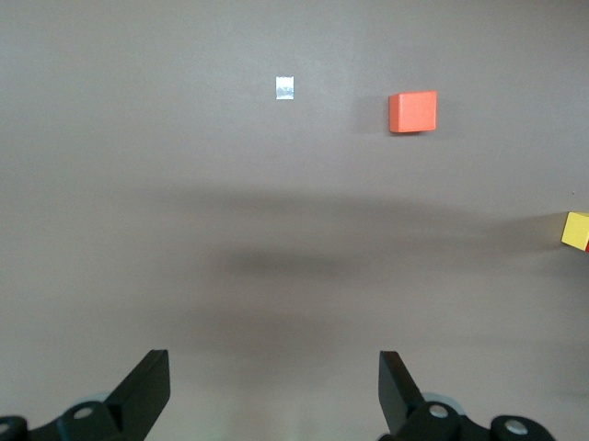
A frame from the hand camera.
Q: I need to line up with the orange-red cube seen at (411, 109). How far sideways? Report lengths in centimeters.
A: For the orange-red cube seen at (411, 109): 15.9cm to the right.
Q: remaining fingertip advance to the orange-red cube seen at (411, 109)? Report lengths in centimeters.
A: 31.7cm in the pointing direction.
